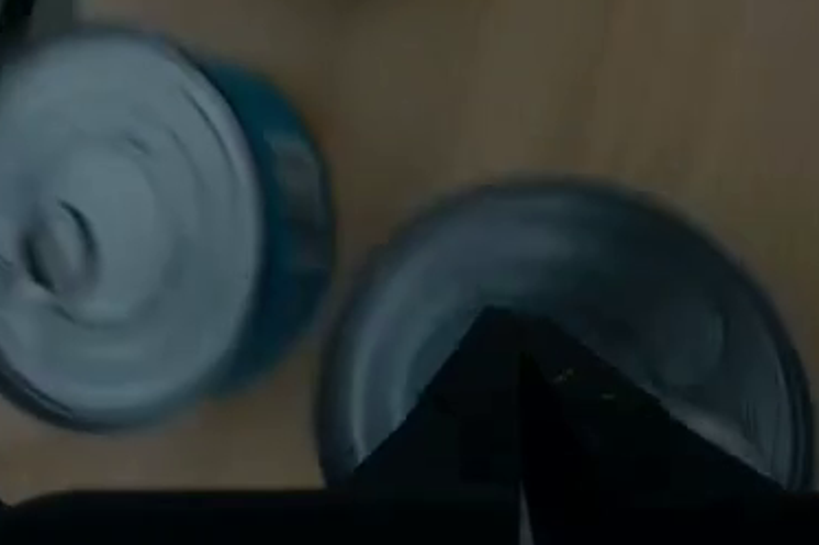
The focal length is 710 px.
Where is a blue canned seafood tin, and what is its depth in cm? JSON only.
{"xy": [139, 253], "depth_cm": 14.0}
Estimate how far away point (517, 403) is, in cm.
7.5
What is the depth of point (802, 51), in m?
0.136
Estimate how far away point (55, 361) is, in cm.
14.8
